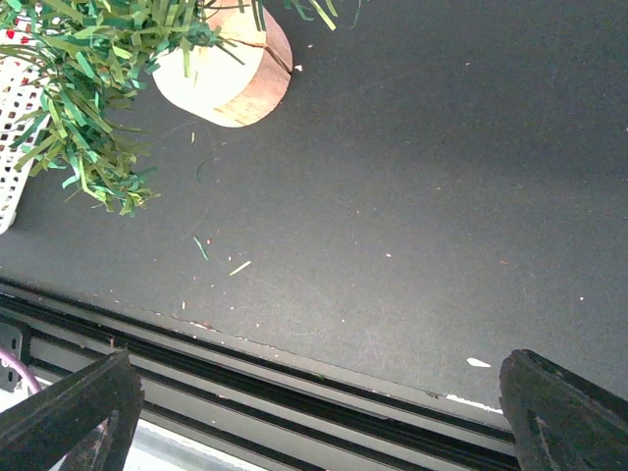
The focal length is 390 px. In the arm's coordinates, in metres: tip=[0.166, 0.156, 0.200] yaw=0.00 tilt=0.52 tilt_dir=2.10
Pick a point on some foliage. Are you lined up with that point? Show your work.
Foliage: pixel (81, 63)
Where the gripper would land: (393, 278)
Gap right in the image ≈ -0.086 m
Gap up in the image ≈ 0.092 m
Image right, in the arm's axes = (cos(yaw), sin(yaw)) = (cos(0.00), sin(0.00)) = (1.000, 0.000)
Image up, in the arm's axes = (-sin(yaw), cos(yaw)) = (0.000, 1.000)
Move = gap right × image right + gap up × image up = -0.086 × (1.000, 0.000) + 0.092 × (0.000, 1.000) = (-0.086, 0.092) m
Goal = tip + move = (0.166, 0.156) + (-0.086, 0.092) = (0.080, 0.248) m
Length of the move = √((-0.086)² + 0.092²) = 0.126 m
Lined up (within 0.02 m)? 0.126 ≥ 0.02, so no
